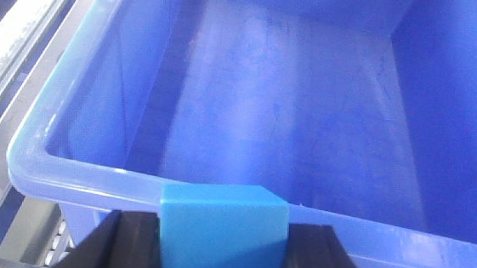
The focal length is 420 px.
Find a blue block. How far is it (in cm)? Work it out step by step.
Pixel: (224, 232)
Opposite edges: (162, 255), (282, 257)
Apparent size = √((282 - 162)² + (257 - 255)²) = 120 px
True size ≈ 3.1 cm
Distance from the camera = focal length × true size / apparent size = 420 × 3.1 / 120 = 10.8 cm
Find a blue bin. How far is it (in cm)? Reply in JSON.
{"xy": [337, 91], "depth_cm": 53.0}
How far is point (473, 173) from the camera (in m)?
0.377
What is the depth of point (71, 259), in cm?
8.9
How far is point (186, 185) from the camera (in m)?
0.115
